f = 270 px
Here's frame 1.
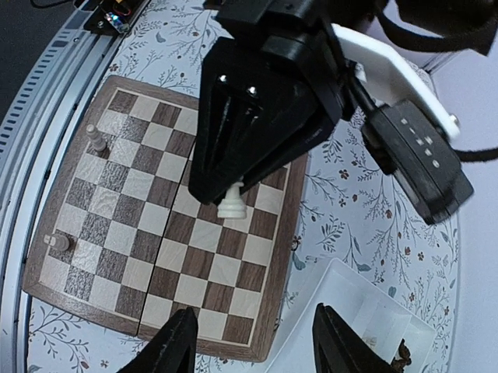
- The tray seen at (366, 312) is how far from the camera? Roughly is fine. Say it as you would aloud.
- Thirty-one centimetres
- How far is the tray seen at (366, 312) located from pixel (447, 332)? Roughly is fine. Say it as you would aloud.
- Twenty-six centimetres
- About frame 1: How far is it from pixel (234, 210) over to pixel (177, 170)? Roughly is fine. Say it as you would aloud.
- Seventeen centimetres
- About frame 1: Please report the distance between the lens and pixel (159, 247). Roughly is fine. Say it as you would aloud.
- Twenty-six centimetres
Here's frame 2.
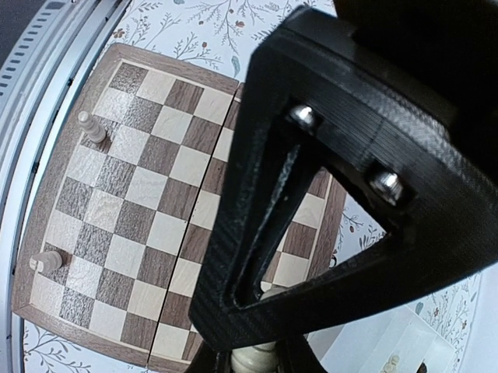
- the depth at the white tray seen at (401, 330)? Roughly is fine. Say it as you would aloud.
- Twenty-six centimetres
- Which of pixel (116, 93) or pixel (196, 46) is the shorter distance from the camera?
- Pixel (116, 93)
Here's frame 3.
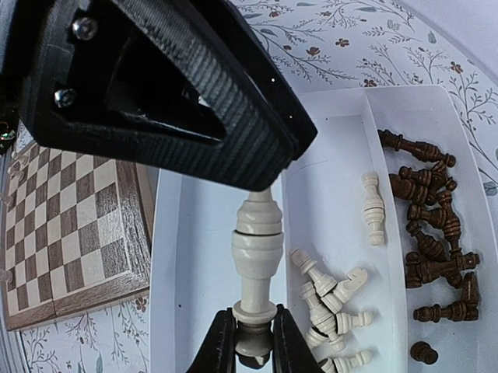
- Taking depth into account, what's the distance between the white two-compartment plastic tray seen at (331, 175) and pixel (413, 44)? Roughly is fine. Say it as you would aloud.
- Twenty-one centimetres
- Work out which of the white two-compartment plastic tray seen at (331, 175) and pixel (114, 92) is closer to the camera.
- Pixel (114, 92)
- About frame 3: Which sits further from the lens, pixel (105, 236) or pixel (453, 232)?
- Pixel (105, 236)
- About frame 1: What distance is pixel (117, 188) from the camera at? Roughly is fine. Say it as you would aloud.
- Twenty-six centimetres
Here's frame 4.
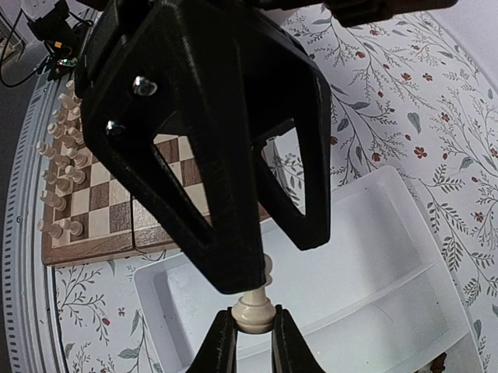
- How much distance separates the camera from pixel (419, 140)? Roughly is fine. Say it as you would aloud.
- Twenty-seven centimetres
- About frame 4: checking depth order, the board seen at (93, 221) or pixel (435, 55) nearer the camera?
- The board seen at (93, 221)
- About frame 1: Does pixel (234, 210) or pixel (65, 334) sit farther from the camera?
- Pixel (65, 334)
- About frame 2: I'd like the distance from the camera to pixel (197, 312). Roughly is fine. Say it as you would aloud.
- Seven centimetres
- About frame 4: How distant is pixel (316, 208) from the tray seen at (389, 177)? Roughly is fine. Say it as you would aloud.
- Seventeen centimetres
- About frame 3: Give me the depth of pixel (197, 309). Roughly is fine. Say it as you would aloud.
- Twenty centimetres
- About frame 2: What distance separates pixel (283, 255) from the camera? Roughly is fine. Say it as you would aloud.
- Twenty-four centimetres
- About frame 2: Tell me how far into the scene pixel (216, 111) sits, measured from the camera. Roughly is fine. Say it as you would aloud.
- Twenty-four centimetres
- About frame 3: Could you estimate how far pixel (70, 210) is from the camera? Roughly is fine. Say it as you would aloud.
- Twenty-five centimetres
